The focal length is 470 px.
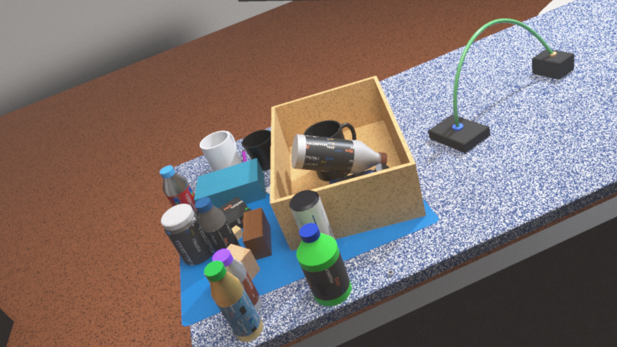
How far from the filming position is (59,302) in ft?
7.193

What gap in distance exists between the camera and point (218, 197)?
1046 mm

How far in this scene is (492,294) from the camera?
1.411 ft

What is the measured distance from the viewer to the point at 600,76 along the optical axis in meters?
1.062

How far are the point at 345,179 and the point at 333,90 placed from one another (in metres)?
0.274

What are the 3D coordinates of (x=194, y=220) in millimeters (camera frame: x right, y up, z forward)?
(-219, -89, 907)

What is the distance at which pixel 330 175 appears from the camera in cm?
102.4

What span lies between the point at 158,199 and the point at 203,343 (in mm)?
2005

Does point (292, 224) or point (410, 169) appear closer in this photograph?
point (410, 169)

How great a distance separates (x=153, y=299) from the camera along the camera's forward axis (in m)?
2.021

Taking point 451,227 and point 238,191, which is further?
point 238,191

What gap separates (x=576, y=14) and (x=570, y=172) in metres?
0.714

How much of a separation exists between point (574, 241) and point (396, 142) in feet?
1.915

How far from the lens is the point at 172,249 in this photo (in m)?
2.265

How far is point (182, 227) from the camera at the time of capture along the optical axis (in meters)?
0.893

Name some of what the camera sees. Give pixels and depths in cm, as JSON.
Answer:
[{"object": "jar", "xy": [187, 234], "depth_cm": 89.8}, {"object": "bottle", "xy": [323, 266], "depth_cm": 71.7}, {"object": "box", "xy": [232, 184], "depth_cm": 104.8}]

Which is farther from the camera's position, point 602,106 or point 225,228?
point 602,106

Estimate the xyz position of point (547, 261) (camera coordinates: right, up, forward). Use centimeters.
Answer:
(21.6, -8.0, 42.9)
